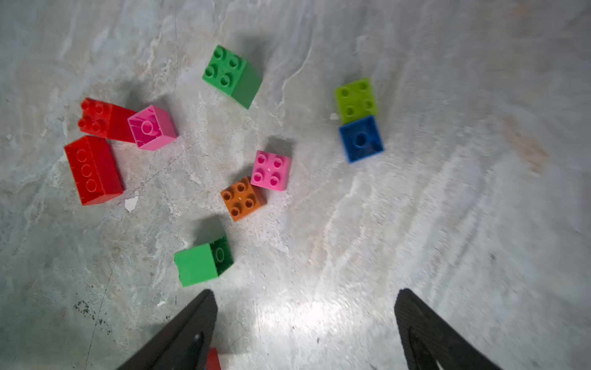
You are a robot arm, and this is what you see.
Question: Could you work out how the blue square brick near (x=361, y=139) must move to reach the orange four-stud brick near (x=241, y=198), in terms of the camera's left/right, up/down and forward/back? (in cm)
Answer: left by 11.4 centimeters / down by 5.1 centimeters / forward by 1.6 centimeters

Question: I need the pink four-stud brick near (x=271, y=170) at the blue square brick near (x=361, y=139). Do I move it left or right in the picture?
Answer: right

Question: Does the pink four-stud brick near (x=271, y=170) have a width larger than 7 centimeters? Return a boolean.
Answer: false

Question: Which way along the image's horizontal axis does the lime square brick near (x=356, y=98) need to go to meet the orange four-stud brick near (x=241, y=198)? Reply with left or right.
Answer: left

Question: The pink four-stud brick near (x=271, y=170) doesn't move. Which direction in the frame, up or down, does the lime square brick near (x=356, y=98) have to travel to reach it?
Answer: down

